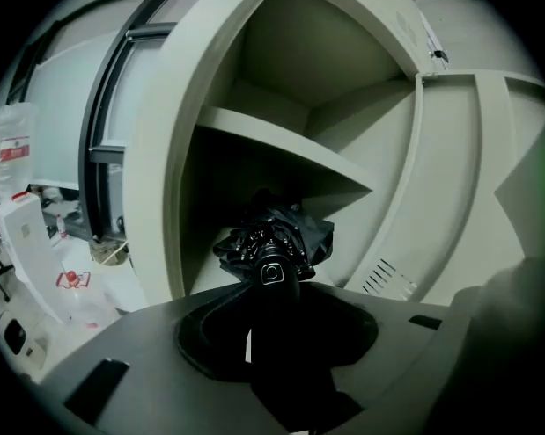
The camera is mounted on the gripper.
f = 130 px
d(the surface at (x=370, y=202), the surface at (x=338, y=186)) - 8.9 centimeters
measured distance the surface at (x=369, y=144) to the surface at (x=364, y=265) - 22.5 centimeters
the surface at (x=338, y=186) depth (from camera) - 27.2 centimeters
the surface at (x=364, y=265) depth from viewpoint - 17.7 centimeters
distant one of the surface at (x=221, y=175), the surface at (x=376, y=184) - The surface at (x=221, y=175)
